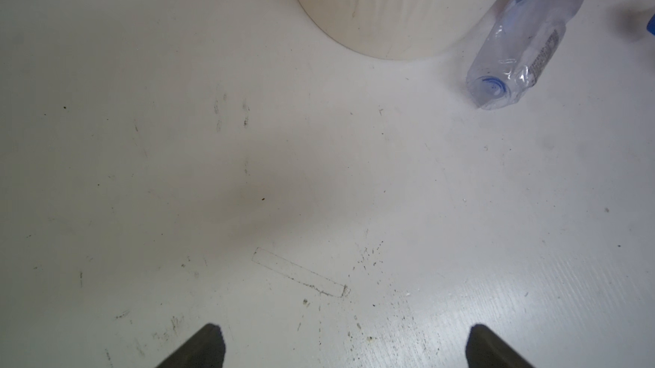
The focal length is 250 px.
Relative to the gripper, the bottle located at [525, 37] is on the right.
Looking down the gripper's axis, the fingertips are behind the bottle located at [525, 37] by 17.4 cm.
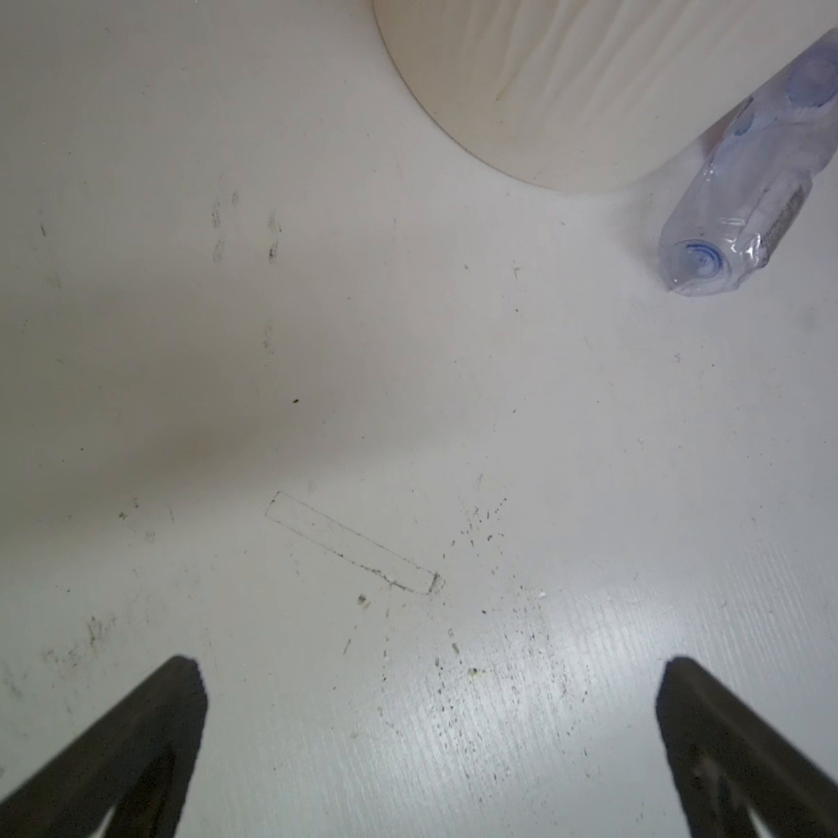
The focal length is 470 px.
Relative to the gripper, the bottle located at [734, 214] is on the right.
Looking down the gripper's axis, the fingertips are behind the bottle located at [734, 214] by 18.5 cm.
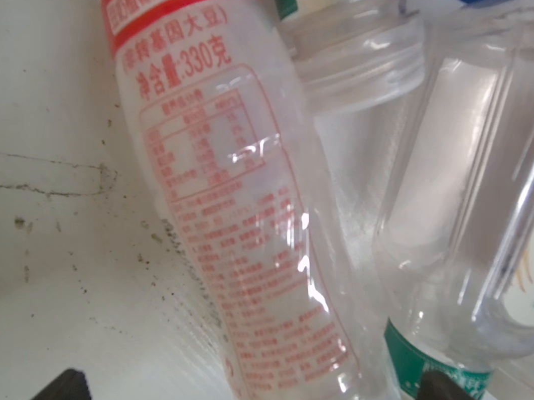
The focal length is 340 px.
Looking down the gripper's axis, the fingertips are behind the white bottle located at [220, 126] by 1.7 cm.
